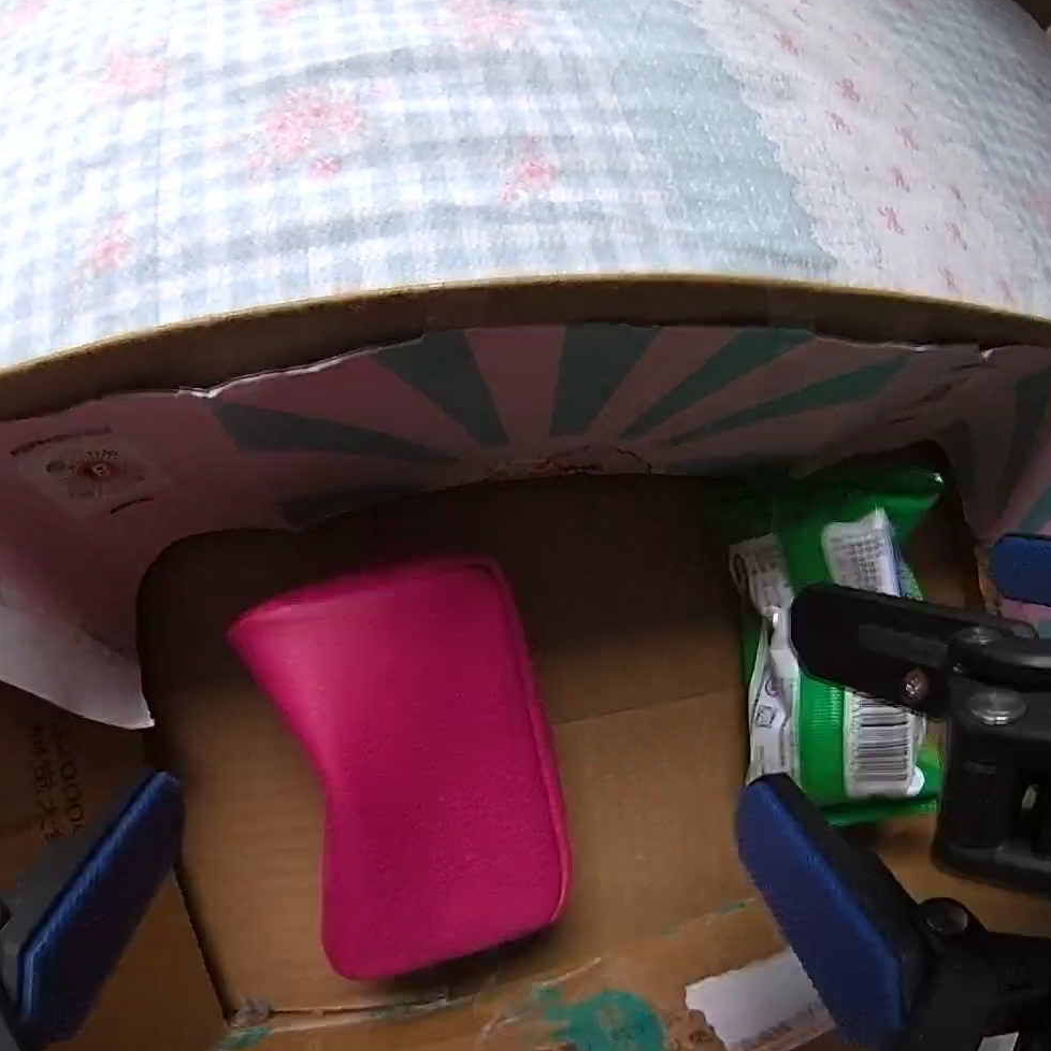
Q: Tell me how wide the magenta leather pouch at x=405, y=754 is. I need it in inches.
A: About 2.2in
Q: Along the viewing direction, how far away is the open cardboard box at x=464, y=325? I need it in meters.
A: About 0.109m
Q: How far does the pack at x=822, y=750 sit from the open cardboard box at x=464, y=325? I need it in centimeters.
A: About 15.0cm
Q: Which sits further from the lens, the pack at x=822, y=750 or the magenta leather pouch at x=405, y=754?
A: The pack
